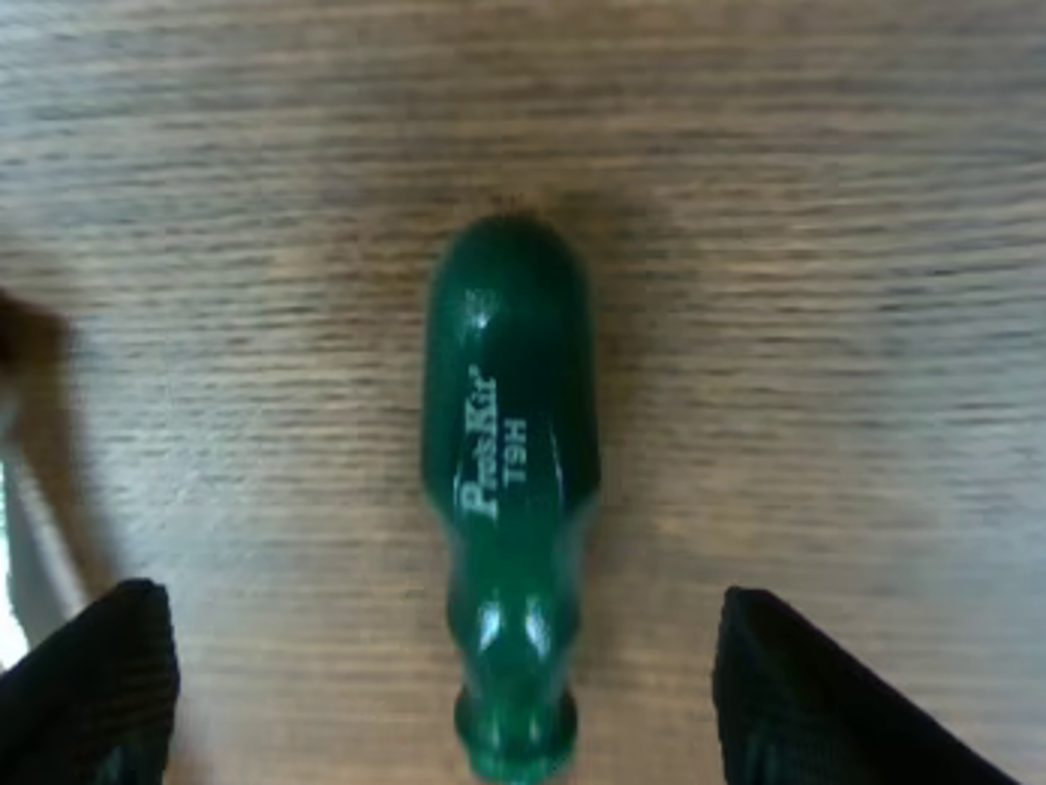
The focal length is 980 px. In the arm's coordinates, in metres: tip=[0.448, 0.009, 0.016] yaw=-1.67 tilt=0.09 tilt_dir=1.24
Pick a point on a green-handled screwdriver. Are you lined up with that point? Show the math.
Green-handled screwdriver: at (509, 446)
Where the gripper would land: (450, 569)
Gap right in the picture ~ 0.005 m
Gap up in the picture ~ 0.017 m
Picture right, in the arm's axes = (cos(yaw), sin(yaw)) = (cos(-1.67), sin(-1.67)) = (-0.099, -0.995)
Picture up, in the arm's axes = (-sin(yaw), cos(yaw)) = (0.995, -0.099)
Move = gap right * picture right + gap up * picture up = 0.005 * (-0.099, -0.995) + 0.017 * (0.995, -0.099) = (0.016, -0.007) m
Target = tip + move = (0.448, 0.009) + (0.016, -0.007) = (0.464, 0.002) m
Distance to move = sqrt(0.016**2 + (-0.007)**2) = 0.017 m
Lined up (within 0.02 m)? 0.017 < 0.02, so yes
